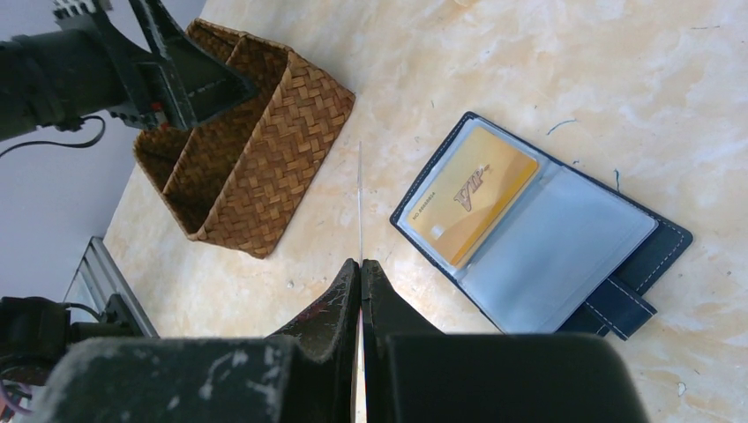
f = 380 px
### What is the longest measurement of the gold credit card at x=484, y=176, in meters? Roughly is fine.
roughly 0.09 m

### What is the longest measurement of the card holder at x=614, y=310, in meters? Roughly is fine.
roughly 0.17 m

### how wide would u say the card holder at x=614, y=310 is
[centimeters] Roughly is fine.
roughly 10 cm

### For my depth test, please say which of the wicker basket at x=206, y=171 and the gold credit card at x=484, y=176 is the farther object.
the wicker basket

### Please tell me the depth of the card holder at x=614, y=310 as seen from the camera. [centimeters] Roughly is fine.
roughly 19 cm

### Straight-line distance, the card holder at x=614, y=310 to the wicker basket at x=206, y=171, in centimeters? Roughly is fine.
roughly 39 cm

